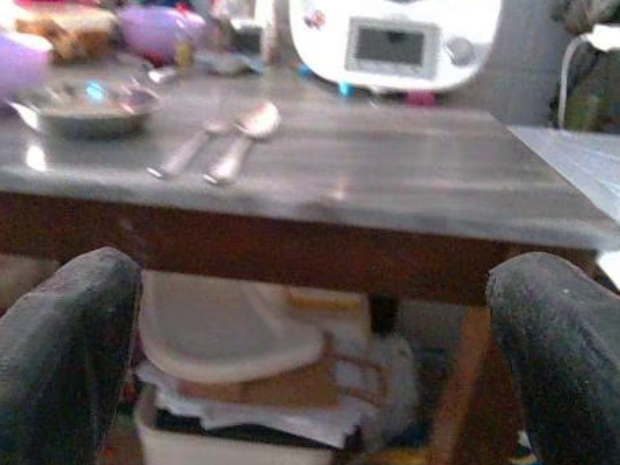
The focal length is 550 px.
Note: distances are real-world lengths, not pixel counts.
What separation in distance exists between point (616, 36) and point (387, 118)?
0.42m

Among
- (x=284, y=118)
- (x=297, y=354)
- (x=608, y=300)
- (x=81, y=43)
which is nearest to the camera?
(x=608, y=300)

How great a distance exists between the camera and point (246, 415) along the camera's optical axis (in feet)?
2.72

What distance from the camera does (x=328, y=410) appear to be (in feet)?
2.77

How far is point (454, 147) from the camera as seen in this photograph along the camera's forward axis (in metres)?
0.59

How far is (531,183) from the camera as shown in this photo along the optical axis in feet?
1.63

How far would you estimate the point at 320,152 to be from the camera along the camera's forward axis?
0.53m

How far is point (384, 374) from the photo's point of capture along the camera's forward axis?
981 mm

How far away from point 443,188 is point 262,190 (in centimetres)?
15.4

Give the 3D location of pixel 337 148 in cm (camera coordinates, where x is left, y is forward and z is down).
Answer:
(-2.6, 54.7, -8.3)

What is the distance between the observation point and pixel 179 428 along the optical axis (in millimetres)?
825

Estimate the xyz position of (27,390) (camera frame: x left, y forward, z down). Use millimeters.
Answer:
(32, 59, 18)

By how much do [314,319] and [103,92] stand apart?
0.54m

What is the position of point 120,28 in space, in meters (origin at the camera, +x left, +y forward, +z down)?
(0.300, 0.851, -0.324)

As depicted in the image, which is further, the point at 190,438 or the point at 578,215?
the point at 190,438

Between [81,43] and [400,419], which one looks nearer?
[81,43]

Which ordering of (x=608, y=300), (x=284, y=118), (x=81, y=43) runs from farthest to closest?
(x=81, y=43)
(x=284, y=118)
(x=608, y=300)

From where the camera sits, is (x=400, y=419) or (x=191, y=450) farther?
(x=400, y=419)

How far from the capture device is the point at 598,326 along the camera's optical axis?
0.07 meters

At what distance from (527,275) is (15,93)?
1.887ft

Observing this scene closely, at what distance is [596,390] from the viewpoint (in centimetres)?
7.0

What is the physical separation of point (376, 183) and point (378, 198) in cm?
3.5

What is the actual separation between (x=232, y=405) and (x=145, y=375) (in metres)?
0.16
